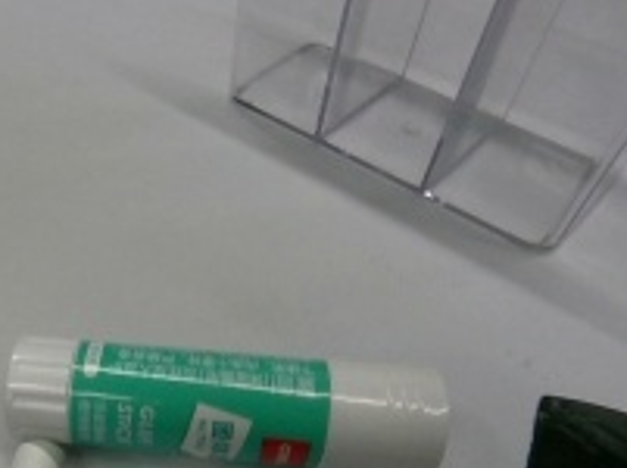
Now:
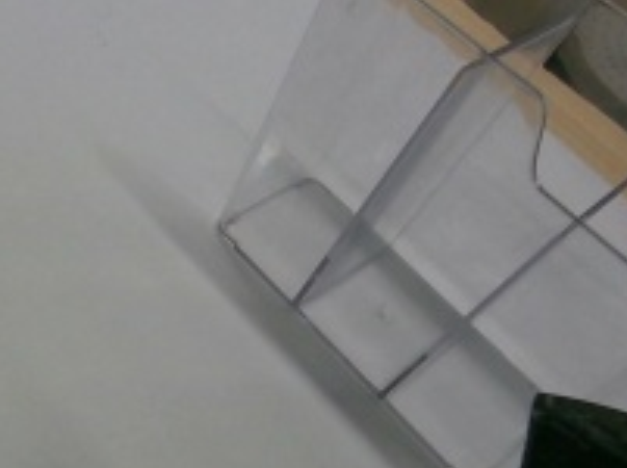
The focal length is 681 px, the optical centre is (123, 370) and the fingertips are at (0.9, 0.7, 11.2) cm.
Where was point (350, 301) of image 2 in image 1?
[375, 126]
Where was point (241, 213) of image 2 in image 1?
[250, 82]
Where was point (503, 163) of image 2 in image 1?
out of view
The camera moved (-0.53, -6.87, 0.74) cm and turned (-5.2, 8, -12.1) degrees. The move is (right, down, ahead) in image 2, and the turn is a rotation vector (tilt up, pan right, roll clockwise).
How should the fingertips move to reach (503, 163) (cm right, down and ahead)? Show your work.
In image 1: out of view, so can't triangulate
Depth by eye ≈ 15.9 cm
Right of the camera = (x − centre x) × depth ÷ focal length = (503 − 123) × 15.9 ÷ 681 = 8.9 cm
Down from the camera = (y − centre y) × depth ÷ focal length = (163 − 370) × 15.9 ÷ 681 = -4.8 cm
From the fingertips = (right, down, depth) − fingertips = (8.9, -4.8, 15.9) − (0.9, 0.7, 11.2) = (8.0, -5.5, 4.7) cm
Between the fingers? no
